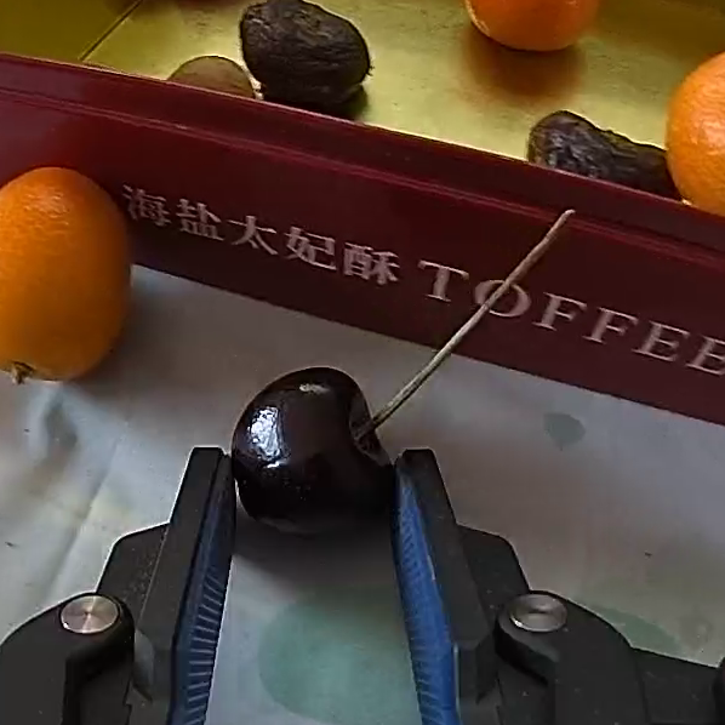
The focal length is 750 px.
With y measured upward from the image's bottom edge, is the y of the dark cherry located at column 302, row 449 greater than the y of the orange located at column 39, row 275?
no

With the origin at the dark cherry located at column 302, row 449 and x increasing to the left in the image, is the orange located at column 39, row 275's x coordinate positive or negative?
positive

Hauling the dark cherry located at column 302, row 449 over to the orange located at column 39, row 275, which side of the dark cherry located at column 302, row 449 is the leading side, left or right?
left

